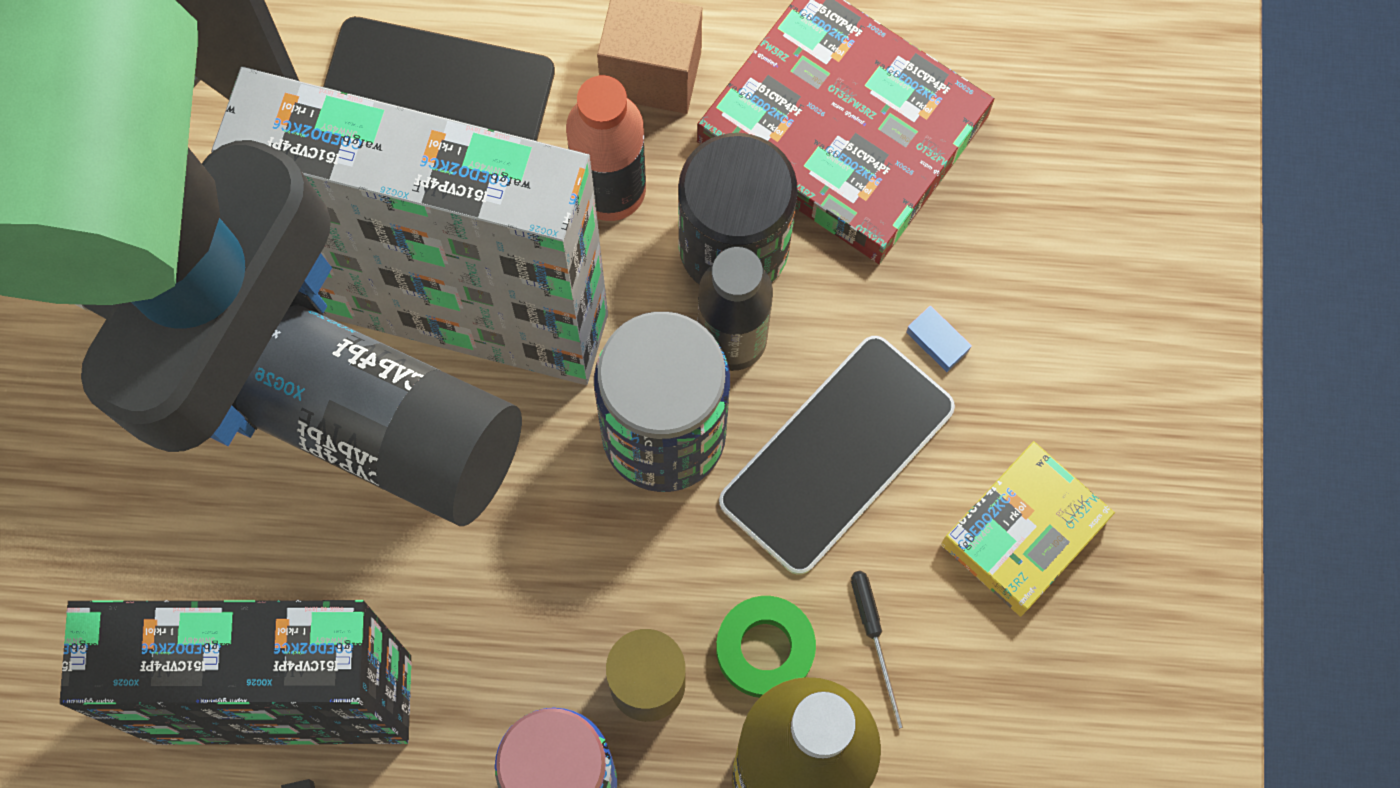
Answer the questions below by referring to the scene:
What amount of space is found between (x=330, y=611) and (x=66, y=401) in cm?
34.2

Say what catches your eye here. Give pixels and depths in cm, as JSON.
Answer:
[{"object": "phone", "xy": [836, 454], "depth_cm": 133.2}]

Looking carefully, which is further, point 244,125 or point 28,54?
point 244,125

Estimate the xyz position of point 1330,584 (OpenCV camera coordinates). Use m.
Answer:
(0.606, 0.183, 1.984)

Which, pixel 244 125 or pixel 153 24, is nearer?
pixel 153 24

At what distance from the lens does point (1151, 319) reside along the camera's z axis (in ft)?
4.483

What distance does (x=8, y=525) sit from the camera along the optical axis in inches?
52.12

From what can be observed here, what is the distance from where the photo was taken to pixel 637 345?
1.209 m

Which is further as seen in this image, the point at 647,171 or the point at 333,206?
the point at 647,171

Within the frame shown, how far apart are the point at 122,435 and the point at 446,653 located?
25.7 centimetres

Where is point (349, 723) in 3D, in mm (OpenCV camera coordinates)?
(-200, 188, 1180)

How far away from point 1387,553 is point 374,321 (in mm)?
1110

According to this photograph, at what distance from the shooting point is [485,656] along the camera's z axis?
1.303 metres

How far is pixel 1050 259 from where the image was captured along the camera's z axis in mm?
1377

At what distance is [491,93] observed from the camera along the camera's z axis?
1.398 meters

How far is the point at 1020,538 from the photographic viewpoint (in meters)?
1.298

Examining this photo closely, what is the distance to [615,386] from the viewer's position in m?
1.202

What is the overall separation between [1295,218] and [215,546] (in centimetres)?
122.0
